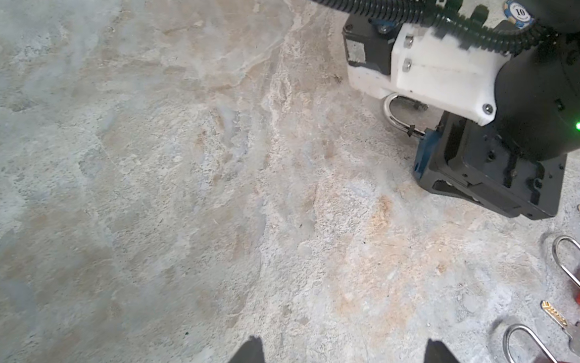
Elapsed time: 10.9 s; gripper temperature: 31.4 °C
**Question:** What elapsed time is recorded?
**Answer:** The recorded elapsed time is 10.9 s.

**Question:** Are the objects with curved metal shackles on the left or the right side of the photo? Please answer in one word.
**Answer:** Right

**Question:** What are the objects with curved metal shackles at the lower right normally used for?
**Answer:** Locking things securely

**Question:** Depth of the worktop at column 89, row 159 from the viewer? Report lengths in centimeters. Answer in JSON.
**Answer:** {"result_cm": 25.7}

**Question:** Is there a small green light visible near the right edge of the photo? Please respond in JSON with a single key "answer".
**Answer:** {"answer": "yes"}

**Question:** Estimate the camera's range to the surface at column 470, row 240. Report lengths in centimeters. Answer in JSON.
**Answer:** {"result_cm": 25.4}

